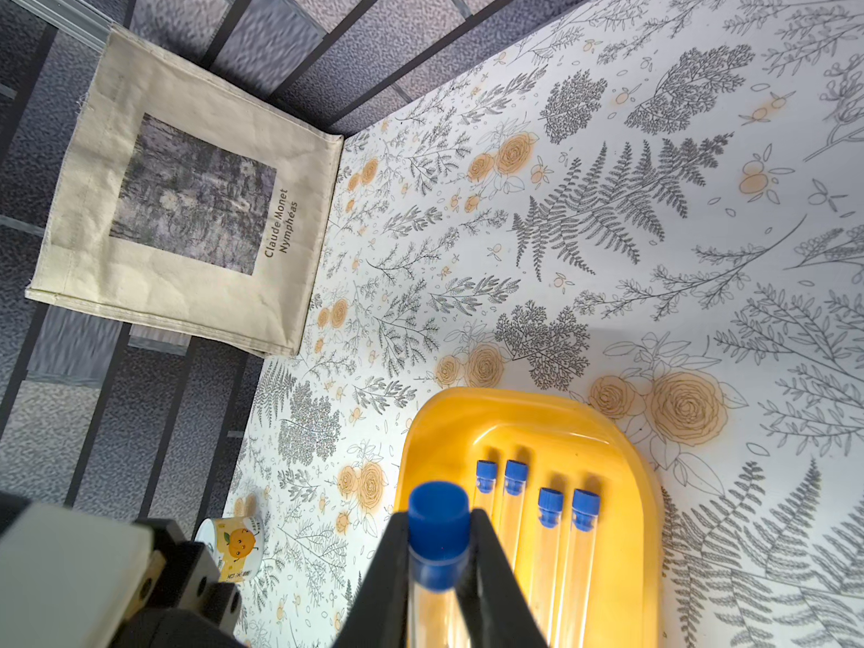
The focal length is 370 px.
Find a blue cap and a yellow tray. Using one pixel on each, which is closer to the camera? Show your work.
Blue cap: pixel (584, 500), depth ≈ 22.3 cm
Yellow tray: pixel (470, 424), depth ≈ 28.3 cm
Comparison: 22.3 < 28.3
Answer: blue cap
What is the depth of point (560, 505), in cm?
23.6
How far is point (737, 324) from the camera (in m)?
0.21
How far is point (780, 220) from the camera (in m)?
0.21
